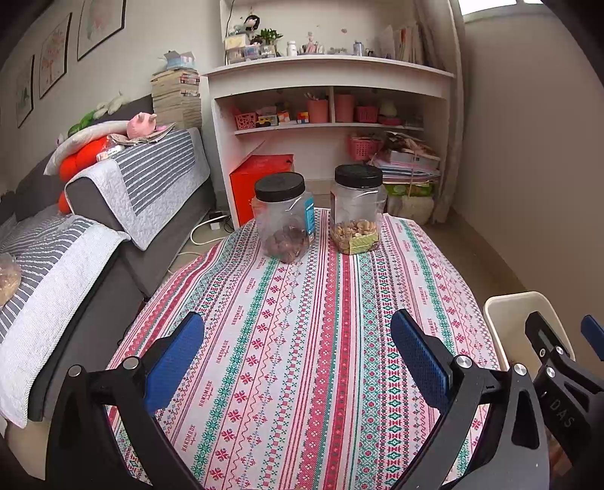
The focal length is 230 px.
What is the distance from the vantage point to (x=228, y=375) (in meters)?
0.272

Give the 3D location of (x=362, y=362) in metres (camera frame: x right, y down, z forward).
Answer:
(0.088, 0.153, 0.278)

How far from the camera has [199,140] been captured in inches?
39.49

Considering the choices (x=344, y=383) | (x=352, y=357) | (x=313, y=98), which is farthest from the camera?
(x=313, y=98)

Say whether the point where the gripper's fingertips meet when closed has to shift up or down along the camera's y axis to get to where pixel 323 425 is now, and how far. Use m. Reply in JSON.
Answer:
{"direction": "down", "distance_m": 0.170}

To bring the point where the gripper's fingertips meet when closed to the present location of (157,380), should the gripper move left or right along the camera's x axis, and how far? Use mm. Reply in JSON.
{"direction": "left", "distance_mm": 49}

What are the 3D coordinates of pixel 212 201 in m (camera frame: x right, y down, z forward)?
(-0.494, -0.278, 1.266)

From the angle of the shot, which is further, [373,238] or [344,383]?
[373,238]

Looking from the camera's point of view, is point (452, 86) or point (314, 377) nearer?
point (314, 377)

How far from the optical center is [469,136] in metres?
0.734

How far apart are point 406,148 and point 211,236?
38.61 inches

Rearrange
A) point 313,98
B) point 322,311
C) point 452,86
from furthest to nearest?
point 313,98
point 452,86
point 322,311

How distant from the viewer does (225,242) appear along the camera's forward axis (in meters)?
0.557

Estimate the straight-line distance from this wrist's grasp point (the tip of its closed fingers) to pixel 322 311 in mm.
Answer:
241

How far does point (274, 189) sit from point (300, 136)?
948mm

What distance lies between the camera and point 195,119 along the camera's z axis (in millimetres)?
963

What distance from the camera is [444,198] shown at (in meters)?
0.897

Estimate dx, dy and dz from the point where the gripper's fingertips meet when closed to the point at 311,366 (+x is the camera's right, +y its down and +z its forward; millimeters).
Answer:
(19, 121, 151)

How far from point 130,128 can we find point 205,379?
882mm

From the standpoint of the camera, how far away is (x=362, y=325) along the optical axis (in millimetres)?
330

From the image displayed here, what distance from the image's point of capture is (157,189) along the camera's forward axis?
0.722 m

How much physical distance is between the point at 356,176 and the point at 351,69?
1.967ft

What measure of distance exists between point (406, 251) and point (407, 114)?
91.3cm

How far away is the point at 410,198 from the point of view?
3.017 feet

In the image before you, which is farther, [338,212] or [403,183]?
[403,183]

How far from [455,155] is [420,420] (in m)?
1.004

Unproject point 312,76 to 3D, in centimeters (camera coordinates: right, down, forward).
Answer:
(5.3, -63.0, 66.8)
